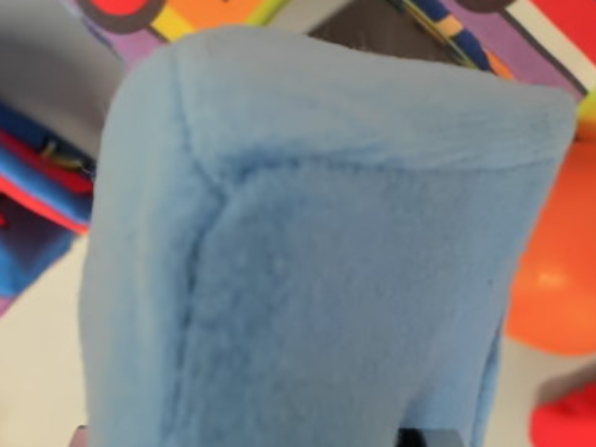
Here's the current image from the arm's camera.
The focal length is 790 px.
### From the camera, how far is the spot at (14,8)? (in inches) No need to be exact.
11 in

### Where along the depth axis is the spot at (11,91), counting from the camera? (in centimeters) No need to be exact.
29 cm

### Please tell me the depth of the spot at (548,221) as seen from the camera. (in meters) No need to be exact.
0.24 m

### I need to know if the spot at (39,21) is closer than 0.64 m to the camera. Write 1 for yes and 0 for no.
1

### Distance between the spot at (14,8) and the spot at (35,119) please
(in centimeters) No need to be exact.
4 cm

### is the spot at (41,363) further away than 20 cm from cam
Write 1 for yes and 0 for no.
1

